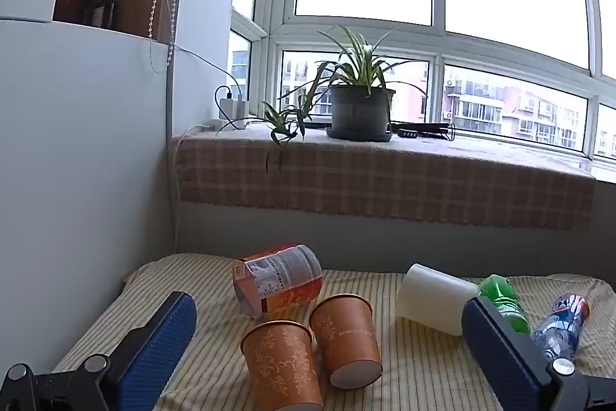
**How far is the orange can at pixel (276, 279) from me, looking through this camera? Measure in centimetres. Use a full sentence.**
Along the camera's viewing axis, the orange can at pixel (276, 279) is 37.5 centimetres out.

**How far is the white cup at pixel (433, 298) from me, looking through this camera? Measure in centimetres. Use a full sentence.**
Along the camera's viewing axis, the white cup at pixel (433, 298) is 36.3 centimetres out.

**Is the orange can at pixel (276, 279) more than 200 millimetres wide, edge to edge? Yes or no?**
no

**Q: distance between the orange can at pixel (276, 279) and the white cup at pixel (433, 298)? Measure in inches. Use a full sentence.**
In the real scene, the orange can at pixel (276, 279) and the white cup at pixel (433, 298) are separated by 7.5 inches, point to point.

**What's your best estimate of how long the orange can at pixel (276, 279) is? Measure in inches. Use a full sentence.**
Lengthwise, the orange can at pixel (276, 279) comes in at around 4.5 inches.

